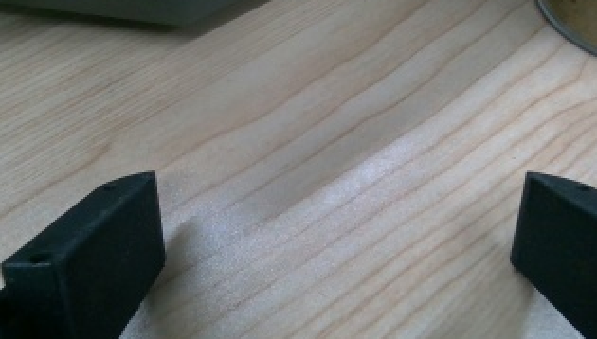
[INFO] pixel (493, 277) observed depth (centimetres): 11.6
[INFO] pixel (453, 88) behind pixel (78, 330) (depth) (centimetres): 8.6
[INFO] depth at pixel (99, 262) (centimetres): 6.9
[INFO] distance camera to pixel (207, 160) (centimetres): 13.3
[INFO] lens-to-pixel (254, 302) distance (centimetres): 11.2
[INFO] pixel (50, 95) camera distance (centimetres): 14.5
